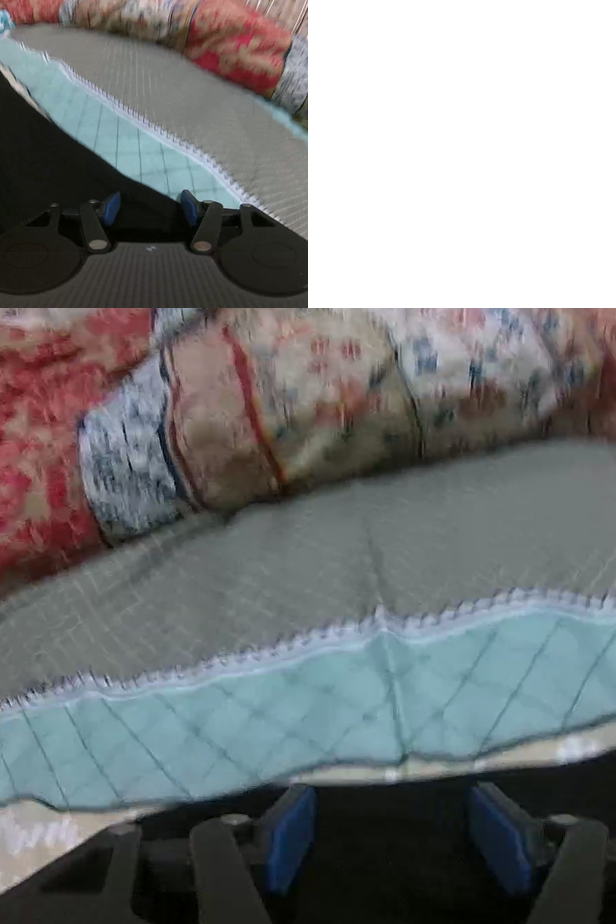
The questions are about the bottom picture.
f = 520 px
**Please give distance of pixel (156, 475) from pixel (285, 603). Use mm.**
The distance is about 167 millimetres.

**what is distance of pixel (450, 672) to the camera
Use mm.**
The depth is 226 millimetres.

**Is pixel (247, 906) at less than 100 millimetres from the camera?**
Yes.

